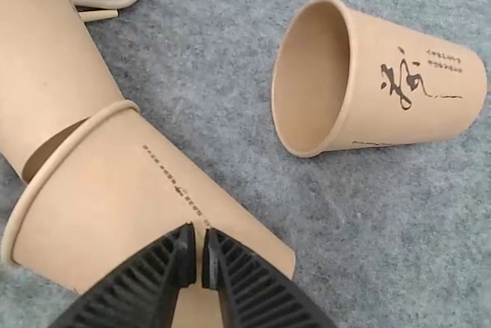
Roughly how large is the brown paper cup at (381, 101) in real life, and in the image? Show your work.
Actual size ≈ 9.7 cm
Edges: (277, 62), (461, 131)
Apparent size = √((461 − 277)² + (131 − 62)²) = 197 px
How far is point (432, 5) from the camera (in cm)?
27.3
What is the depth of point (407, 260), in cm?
19.3
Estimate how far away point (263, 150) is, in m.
0.207
